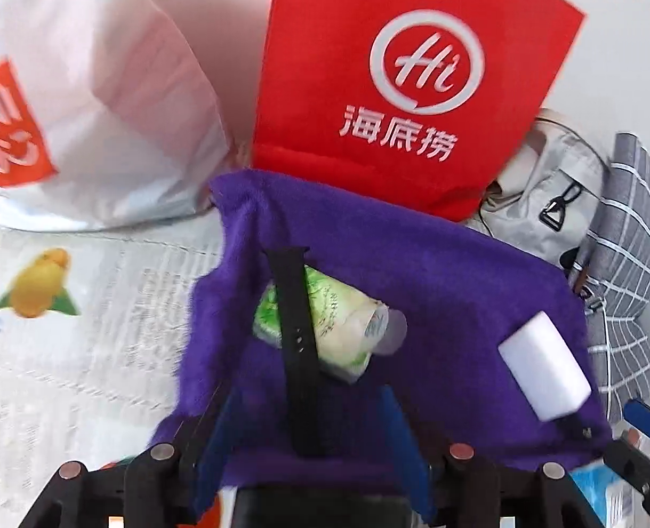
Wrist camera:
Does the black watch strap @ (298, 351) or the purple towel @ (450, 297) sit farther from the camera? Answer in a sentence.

The purple towel is more distant.

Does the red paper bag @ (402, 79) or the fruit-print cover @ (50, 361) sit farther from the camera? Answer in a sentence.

The red paper bag is more distant.

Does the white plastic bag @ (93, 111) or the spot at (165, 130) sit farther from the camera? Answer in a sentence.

The spot at (165, 130) is more distant.

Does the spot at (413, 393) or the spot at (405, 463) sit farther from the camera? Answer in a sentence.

The spot at (413, 393) is more distant.

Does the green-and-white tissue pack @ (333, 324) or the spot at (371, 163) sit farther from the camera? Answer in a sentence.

The spot at (371, 163) is more distant.

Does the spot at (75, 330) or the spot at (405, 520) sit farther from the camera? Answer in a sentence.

The spot at (75, 330) is more distant.

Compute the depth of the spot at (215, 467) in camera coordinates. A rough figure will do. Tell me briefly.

74mm from the camera.

